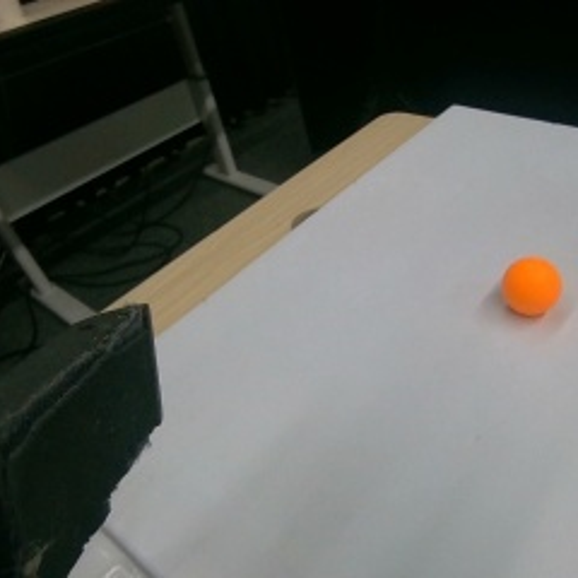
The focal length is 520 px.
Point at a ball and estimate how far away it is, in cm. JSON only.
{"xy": [531, 285], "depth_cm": 35.0}
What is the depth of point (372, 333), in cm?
38.0
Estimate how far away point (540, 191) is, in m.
0.48
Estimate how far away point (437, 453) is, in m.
0.30
